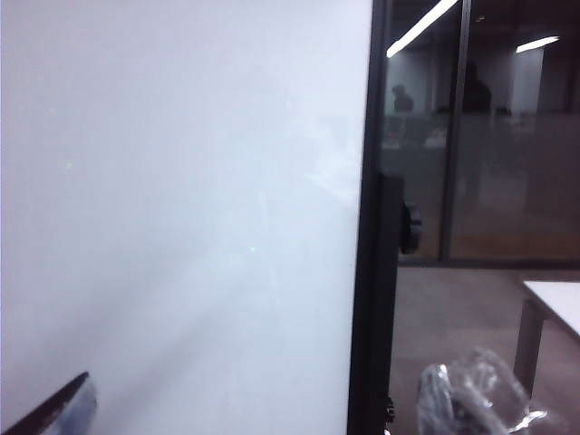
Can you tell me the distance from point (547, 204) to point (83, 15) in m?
3.06

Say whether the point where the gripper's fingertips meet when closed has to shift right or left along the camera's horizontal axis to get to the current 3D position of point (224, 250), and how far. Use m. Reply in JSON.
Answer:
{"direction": "left", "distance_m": 0.058}

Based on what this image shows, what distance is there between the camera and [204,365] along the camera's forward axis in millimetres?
416

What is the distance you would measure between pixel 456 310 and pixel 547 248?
987 millimetres

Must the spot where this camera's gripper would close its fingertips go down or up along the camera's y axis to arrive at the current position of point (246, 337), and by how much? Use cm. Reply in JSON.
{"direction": "down", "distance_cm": 8.4}

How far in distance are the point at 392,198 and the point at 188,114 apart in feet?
0.64

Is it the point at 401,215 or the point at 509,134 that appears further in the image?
the point at 509,134

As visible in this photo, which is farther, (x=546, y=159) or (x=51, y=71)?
(x=546, y=159)

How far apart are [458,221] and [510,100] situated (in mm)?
831

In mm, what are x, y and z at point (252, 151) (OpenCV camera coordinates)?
(-39, -58, 372)

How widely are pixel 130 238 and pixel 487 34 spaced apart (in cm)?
272.8

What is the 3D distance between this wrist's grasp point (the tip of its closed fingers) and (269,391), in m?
0.36

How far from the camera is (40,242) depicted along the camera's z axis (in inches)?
14.95

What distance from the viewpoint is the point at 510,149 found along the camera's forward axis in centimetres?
267.6

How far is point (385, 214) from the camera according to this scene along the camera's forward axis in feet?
1.20

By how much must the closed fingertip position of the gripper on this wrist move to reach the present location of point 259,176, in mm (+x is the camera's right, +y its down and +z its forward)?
(-24, -74, 282)

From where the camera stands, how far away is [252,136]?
14.54 inches

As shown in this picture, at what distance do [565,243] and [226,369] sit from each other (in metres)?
3.08

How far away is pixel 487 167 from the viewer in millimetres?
2710

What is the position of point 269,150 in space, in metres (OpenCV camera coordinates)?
(-0.023, -0.059, 0.373)

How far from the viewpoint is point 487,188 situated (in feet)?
9.03

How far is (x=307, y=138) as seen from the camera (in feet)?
1.22

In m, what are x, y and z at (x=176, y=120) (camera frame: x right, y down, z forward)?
(-0.105, -0.084, 0.363)

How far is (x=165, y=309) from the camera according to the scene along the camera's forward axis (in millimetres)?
400

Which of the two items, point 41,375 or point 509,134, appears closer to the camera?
point 41,375
